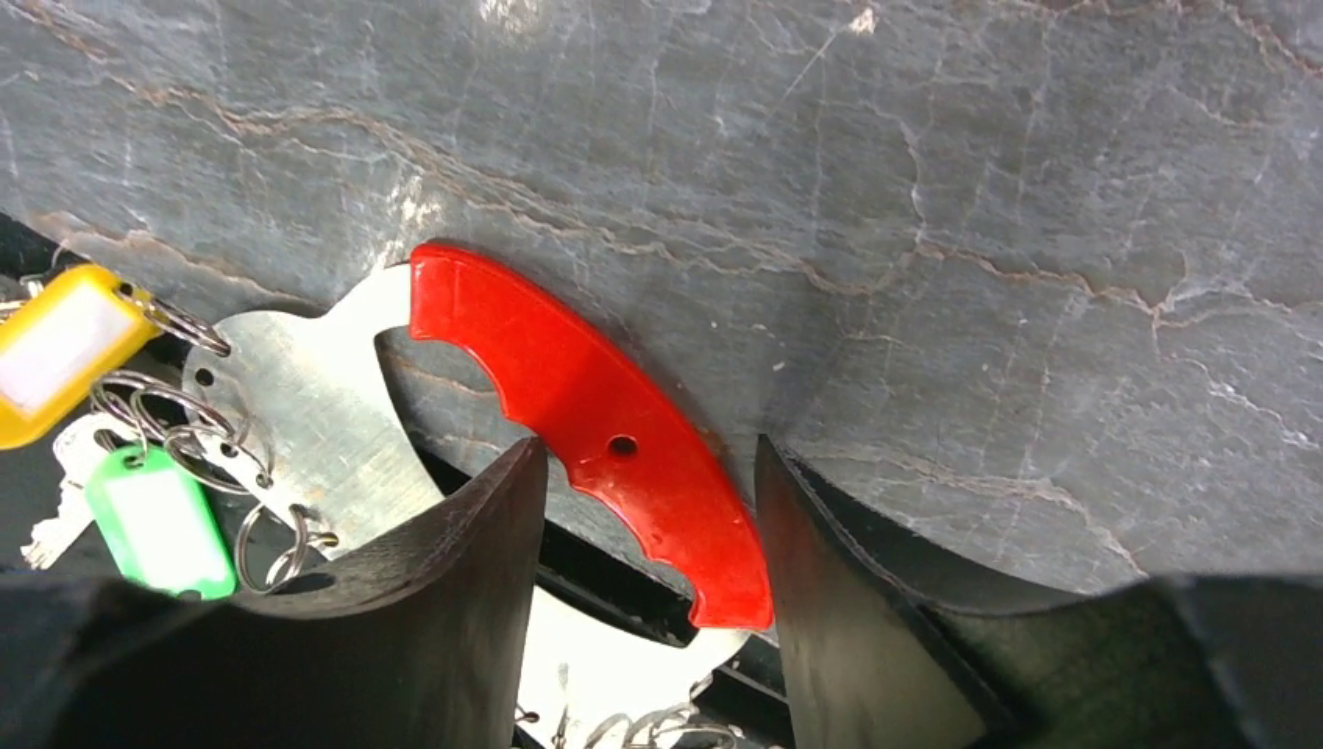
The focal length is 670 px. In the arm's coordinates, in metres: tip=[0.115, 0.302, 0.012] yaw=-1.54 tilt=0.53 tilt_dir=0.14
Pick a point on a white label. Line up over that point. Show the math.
White label: at (85, 326)
Spot straight below the gripper: (649, 453)
Error right in the image ~ -0.125 m
Error up in the image ~ 0.028 m
Image right, in the arm's axes = (cos(yaw), sin(yaw)) = (cos(-1.54), sin(-1.54)) = (0.031, -1.000)
Image up, in the arm's axes = (-sin(yaw), cos(yaw)) = (1.000, 0.031)
Move = error right * image right + error up * image up = -0.125 * (0.031, -1.000) + 0.028 * (1.000, 0.031) = (0.024, 0.126) m
Goal = tip + move = (0.115, 0.302) + (0.024, 0.126) = (0.139, 0.428) m
Length of the move = sqrt(0.024**2 + 0.126**2) = 0.128 m
Already lined up (within 0.02 m)? 0.128 >= 0.02, so no
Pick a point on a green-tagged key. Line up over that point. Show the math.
Green-tagged key: at (153, 518)
Spot straight below the gripper: (649, 453)
Error right in the image ~ -0.119 m
Error up in the image ~ -0.018 m
Image right, in the arm's axes = (cos(yaw), sin(yaw)) = (cos(-1.54), sin(-1.54)) = (0.031, -1.000)
Image up, in the arm's axes = (-sin(yaw), cos(yaw)) = (1.000, 0.031)
Move = error right * image right + error up * image up = -0.119 * (0.031, -1.000) + (-0.018) * (1.000, 0.031) = (-0.022, 0.118) m
Goal = tip + move = (0.115, 0.302) + (-0.022, 0.118) = (0.093, 0.420) m
Length of the move = sqrt((-0.022)**2 + 0.118**2) = 0.120 m
Already lined up (within 0.02 m)? 0.120 >= 0.02, so no
